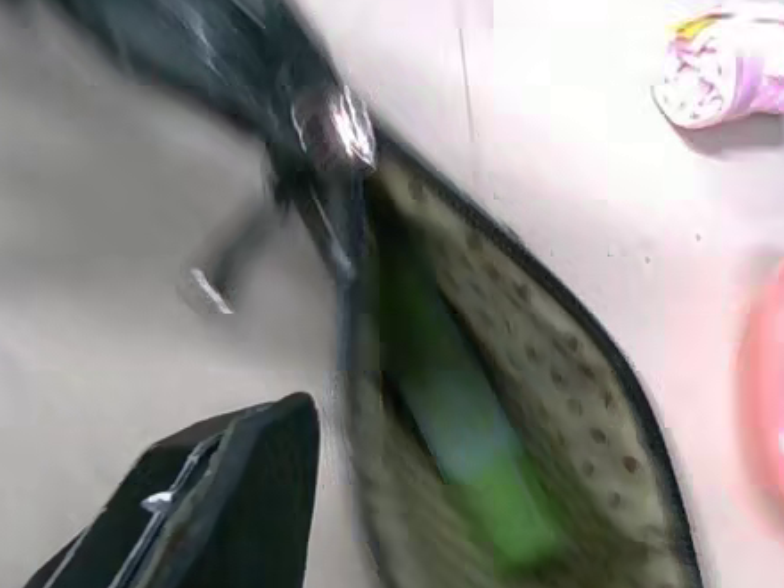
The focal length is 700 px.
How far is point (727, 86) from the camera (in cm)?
36.2
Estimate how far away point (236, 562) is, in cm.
6.9
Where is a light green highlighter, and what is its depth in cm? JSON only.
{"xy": [441, 378], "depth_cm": 21.9}
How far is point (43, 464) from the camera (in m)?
0.181
